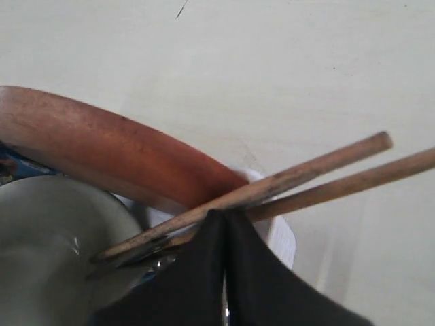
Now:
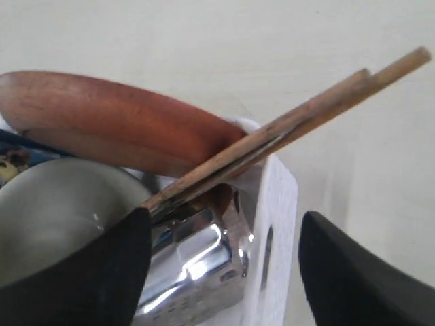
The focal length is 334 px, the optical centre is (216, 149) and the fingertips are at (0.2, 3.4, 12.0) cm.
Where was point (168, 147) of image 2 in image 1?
[165, 189]
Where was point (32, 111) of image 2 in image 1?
[24, 130]
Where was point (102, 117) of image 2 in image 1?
[99, 150]
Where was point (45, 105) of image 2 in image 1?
[39, 126]
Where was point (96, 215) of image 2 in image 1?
[77, 240]
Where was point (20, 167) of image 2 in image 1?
[4, 178]
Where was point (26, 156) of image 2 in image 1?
[12, 167]
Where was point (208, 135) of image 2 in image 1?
[207, 180]
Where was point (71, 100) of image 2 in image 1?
[68, 127]
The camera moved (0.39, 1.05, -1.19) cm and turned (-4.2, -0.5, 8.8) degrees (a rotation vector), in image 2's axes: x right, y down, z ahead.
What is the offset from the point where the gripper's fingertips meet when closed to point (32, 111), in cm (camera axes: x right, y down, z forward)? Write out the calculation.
In image 1: (24, 130)
Lens distortion: small
With the camera's turn undone = (24, 130) rotated by (4.2, 0.5, -8.8) degrees = (25, 135)
Disparity in y = 135 - 111 = 24 px
Pixels from centre = 135 - 149 = -14 px
Depth = (focal length * move down - pixels from centre * move ahead) / disparity = (334 * 1.05 - (-14) * (-1.19)) / 24 = (350.7 - 16.66) / 24 = 334.04 / 24 = 13.9 cm
Right of the camera = (x - centre x) * depth / focal length = (32 - 216) * 13.9 / 334 = -7.7 cm
Down from the camera = (y - centre y) * depth / focal length = (111 - 149) * 13.9 / 334 = -1.6 cm
From the fingertips = (right, down, depth) - fingertips = (-7.7, -1.6, 13.9) - (0.2, 3.4, 12.0) = (-7.9, -5.0, 1.9) cm
If I closed now, would that point be between the fingertips? no
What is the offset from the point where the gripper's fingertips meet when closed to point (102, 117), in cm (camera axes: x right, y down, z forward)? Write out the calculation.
In image 1: (99, 150)
Lens distortion: small
With the camera's turn undone = (99, 150) rotated by (4.2, 0.5, -8.8) degrees = (102, 143)
Disparity in y = 143 - 117 = 26 px
Pixels from centre = 143 - 149 = -6 px
Depth = (focal length * move down - pixels from centre * move ahead) / disparity = (334 * 1.05 - (-6) * (-1.19)) / 26 = (350.7 - 7.14) / 26 = 343.56 / 26 = 13.2 cm
Right of the camera = (x - centre x) * depth / focal length = (102 - 216) * 13.2 / 334 = -4.5 cm
Down from the camera = (y - centre y) * depth / focal length = (117 - 149) * 13.2 / 334 = -1.3 cm
From the fingertips = (right, down, depth) - fingertips = (-4.5, -1.3, 13.2) - (0.2, 3.4, 12.0) = (-4.7, -4.7, 1.2) cm
If I closed now, would that point be between the fingertips? no
